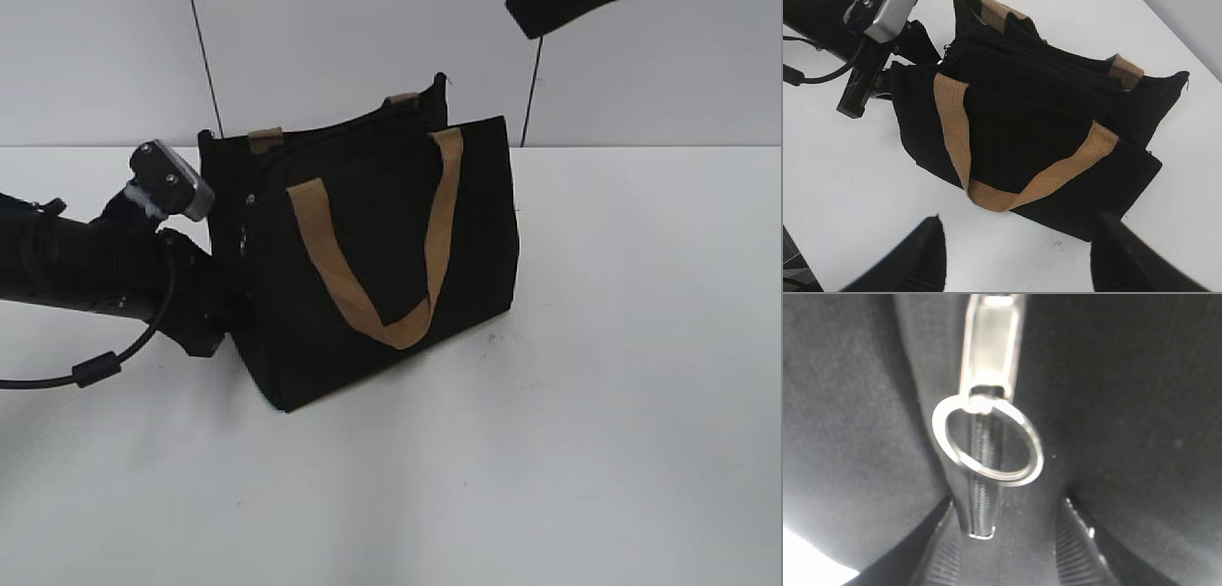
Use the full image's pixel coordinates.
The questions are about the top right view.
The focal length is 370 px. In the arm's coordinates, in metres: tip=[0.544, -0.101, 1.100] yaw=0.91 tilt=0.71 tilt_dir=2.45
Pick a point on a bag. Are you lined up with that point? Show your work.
Bag: pixel (1030, 128)
Spot straight below the gripper: (1007, 267)
Gap right in the picture ≈ 0.017 m
Gap up in the picture ≈ 0.107 m
Picture right, in the arm's axes = (cos(yaw), sin(yaw)) = (cos(0.91), sin(0.91)) = (0.614, 0.790)
Picture up, in the arm's axes = (-sin(yaw), cos(yaw)) = (-0.790, 0.614)
Move = gap right × picture right + gap up × picture up = 0.017 × (0.614, 0.790) + 0.107 × (-0.790, 0.614) = (-0.074, 0.079) m
Goal = tip + move = (0.544, -0.101) + (-0.074, 0.079) = (0.470, -0.022) m
Length of the move = √((-0.074)² + 0.079²) = 0.108 m
Lined up (within 0.02 m)? 0.108 ≥ 0.02, so no
